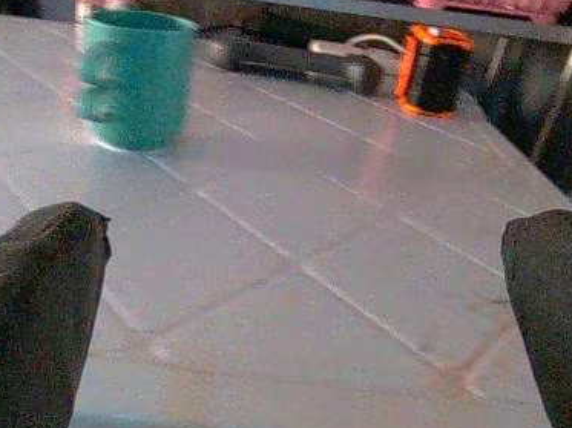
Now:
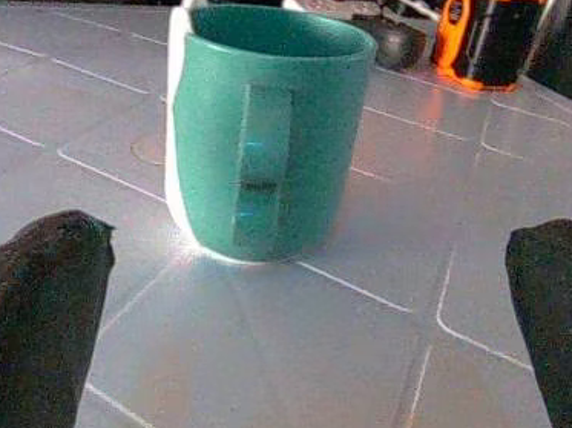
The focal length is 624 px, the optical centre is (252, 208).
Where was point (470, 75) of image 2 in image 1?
[413, 103]
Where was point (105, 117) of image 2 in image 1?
hidden
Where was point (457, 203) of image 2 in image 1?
[293, 156]
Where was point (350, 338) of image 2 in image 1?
[139, 181]
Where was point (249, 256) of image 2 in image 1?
[116, 144]
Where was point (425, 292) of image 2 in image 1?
[207, 178]
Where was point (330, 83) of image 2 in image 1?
[140, 43]
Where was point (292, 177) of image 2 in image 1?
[128, 94]
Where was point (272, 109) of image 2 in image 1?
[113, 54]
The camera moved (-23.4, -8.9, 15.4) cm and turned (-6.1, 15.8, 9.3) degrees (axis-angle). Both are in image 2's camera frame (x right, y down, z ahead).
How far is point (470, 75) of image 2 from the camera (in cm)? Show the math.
In image 1: (413, 103)
Lens distortion: small
Corrected for the turn = (413, 103) rotated by (6.1, -15.8, -9.3) degrees = (216, 26)
Shift in x = 216 - 470 = -254 px
Pixels from centre = 216 - 252 = -36 px
Depth = (focal length · move right - pixels from centre · move ahead) / shift = (624 · (-23.4) - (-36) · 15.4) / (-254) = (-14601.6 - (-554.4)) / (-254) = -14047.2 / (-254) = 55.3 cm
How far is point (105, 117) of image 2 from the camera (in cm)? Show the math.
In image 1: hidden, so can't triangulate
Depth ≈ 39.2 cm
